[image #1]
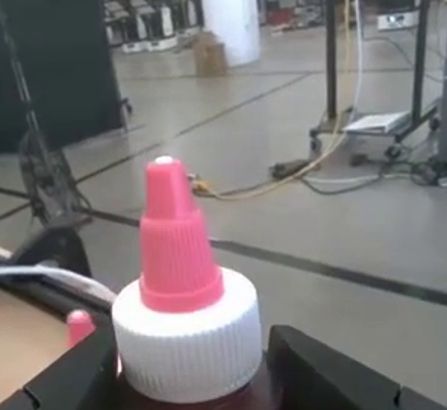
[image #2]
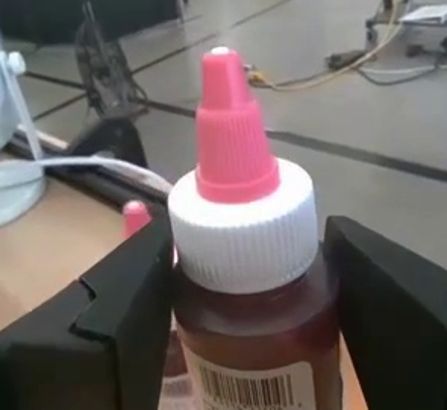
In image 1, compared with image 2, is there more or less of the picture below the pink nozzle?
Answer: less
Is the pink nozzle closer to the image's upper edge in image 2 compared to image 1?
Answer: yes
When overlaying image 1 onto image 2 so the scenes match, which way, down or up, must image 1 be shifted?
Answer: up
